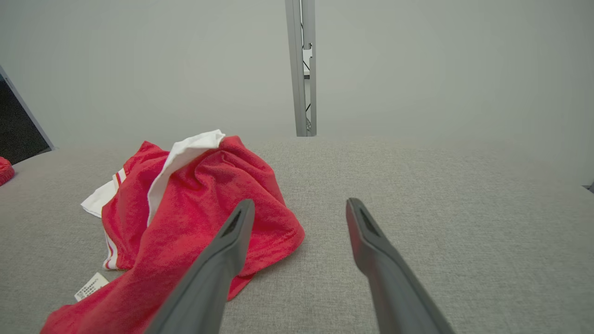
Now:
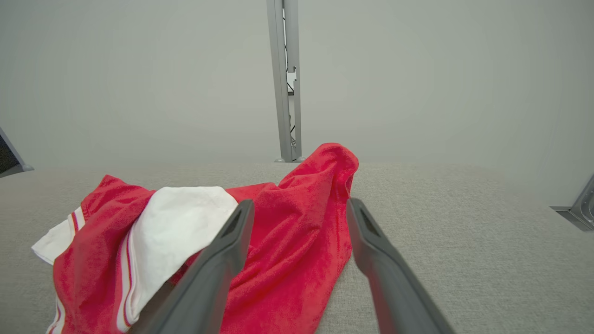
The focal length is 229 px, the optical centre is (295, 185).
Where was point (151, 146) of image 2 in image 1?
[171, 127]
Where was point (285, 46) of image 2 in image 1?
[301, 24]
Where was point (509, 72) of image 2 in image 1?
[529, 45]
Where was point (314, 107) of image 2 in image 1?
[329, 84]
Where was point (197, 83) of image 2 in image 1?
[215, 63]
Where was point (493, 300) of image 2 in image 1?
[504, 245]
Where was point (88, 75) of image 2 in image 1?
[111, 58]
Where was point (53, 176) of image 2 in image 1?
[87, 151]
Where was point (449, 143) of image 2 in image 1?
[466, 119]
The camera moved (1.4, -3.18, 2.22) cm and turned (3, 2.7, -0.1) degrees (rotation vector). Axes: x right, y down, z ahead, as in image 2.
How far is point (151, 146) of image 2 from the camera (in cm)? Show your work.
In image 1: (171, 127)
Lens distortion: small
With the camera's turn undone = (171, 127) rotated by (-3, -2.7, 0.1) degrees = (158, 138)
Disparity in y = 138 − 146 = -8 px, too small to triangulate
Estimated depth ≈ 75.2 cm
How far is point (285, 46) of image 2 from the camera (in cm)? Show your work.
In image 1: (301, 24)
Lens distortion: small
With the camera's turn undone = (301, 24) rotated by (-3, -2.7, 0.1) degrees = (290, 41)
Disparity in x = 290 − 285 = 5 px, too small to triangulate
Estimated depth ≈ 58.4 cm
